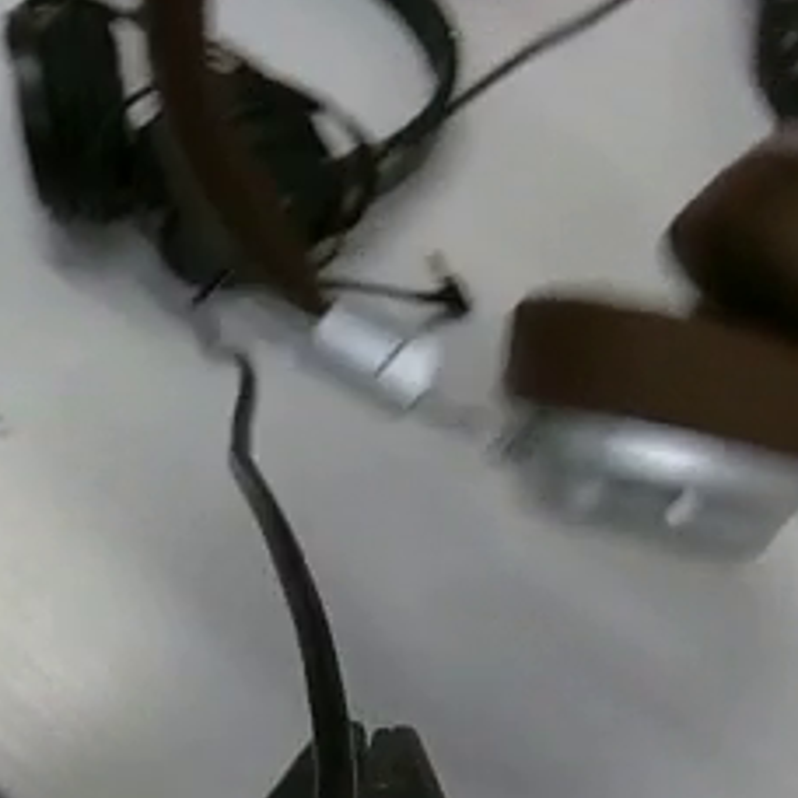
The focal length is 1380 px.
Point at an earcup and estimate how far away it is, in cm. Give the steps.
Position in the image: (719, 379)
Edges: (671, 426), (693, 317)
Size in the image = sqrt((693 - 671)**2 + (426 - 317)**2) = 111 px
Actual size ~ 2.3 cm
Distance from the camera = focal length * actual size / size in the image = 1380 * 2.3 / 111 = 28.6 cm
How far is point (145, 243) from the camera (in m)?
0.470
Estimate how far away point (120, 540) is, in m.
0.434
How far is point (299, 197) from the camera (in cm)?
44.1
